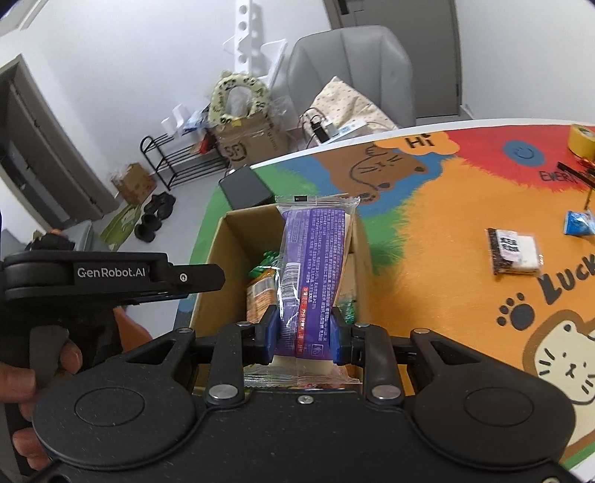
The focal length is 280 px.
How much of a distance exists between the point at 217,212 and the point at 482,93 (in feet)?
5.898

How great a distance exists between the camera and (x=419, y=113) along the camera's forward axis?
1830mm

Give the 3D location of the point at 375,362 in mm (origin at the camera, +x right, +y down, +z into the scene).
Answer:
(20, 32, 71)

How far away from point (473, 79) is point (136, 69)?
2448 millimetres

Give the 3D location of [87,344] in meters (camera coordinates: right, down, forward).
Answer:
(-0.428, 0.194, 0.395)

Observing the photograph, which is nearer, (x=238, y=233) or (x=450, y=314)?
(x=450, y=314)

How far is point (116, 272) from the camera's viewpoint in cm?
9.9

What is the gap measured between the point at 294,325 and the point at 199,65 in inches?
82.52

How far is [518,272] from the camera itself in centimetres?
26.9

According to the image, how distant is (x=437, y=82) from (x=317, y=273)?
7.012 feet

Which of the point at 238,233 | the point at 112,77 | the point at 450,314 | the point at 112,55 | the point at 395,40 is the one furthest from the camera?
the point at 112,77

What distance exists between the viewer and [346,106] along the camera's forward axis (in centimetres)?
93.5

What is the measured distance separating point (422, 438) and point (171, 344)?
3.13 inches

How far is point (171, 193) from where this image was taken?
7.047 ft

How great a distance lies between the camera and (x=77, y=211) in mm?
2286

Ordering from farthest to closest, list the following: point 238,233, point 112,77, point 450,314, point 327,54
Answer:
point 112,77, point 327,54, point 238,233, point 450,314

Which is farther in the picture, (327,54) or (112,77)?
(112,77)

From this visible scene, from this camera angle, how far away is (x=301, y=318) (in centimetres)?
13.6

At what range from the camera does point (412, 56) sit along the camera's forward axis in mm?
1494

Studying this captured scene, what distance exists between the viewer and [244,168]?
0.572 meters

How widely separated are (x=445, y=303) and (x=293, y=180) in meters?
0.346

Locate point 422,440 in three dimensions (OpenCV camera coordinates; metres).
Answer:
(0.022, 0.037, 0.040)

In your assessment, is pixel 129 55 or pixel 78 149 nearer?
pixel 129 55
